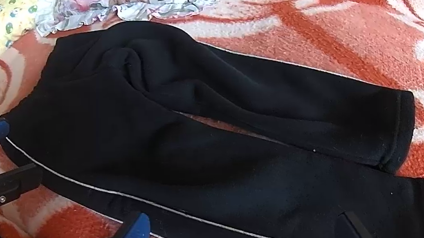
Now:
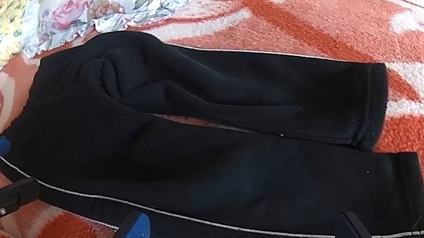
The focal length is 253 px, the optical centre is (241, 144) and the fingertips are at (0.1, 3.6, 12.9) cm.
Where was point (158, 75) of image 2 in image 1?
[188, 73]
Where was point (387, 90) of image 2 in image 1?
[413, 119]
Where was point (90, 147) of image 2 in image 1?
[109, 139]
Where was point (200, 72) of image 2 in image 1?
[233, 76]
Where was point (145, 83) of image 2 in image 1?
[174, 80]
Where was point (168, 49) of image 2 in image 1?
[199, 47]
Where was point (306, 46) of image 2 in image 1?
[335, 63]
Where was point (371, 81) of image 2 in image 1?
[400, 108]
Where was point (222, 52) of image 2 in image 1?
[253, 58]
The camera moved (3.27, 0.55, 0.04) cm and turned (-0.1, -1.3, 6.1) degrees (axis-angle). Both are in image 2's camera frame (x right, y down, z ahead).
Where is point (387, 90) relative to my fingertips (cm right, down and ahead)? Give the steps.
Same point in image 1: (413, 119)
Lens distortion: too large to triangulate
Estimated depth ≈ 18.1 cm
Right of the camera ≈ 12.2 cm
Down from the camera ≈ -4.4 cm
Offset = (right, down, depth) - fingertips = (12.2, -4.4, 18.1) - (0.1, 3.6, 12.9) = (12.1, -8.0, 5.2) cm
Between the fingers? no
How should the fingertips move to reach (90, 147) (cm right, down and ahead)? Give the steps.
Same point in image 1: (109, 139)
Lens distortion: too large to triangulate
Estimated depth ≈ 23.8 cm
Right of the camera ≈ -16.2 cm
Down from the camera ≈ 0.3 cm
Offset = (right, down, depth) - fingertips = (-16.2, 0.3, 23.8) - (0.1, 3.6, 12.9) = (-16.3, -3.3, 10.9) cm
Between the fingers? no
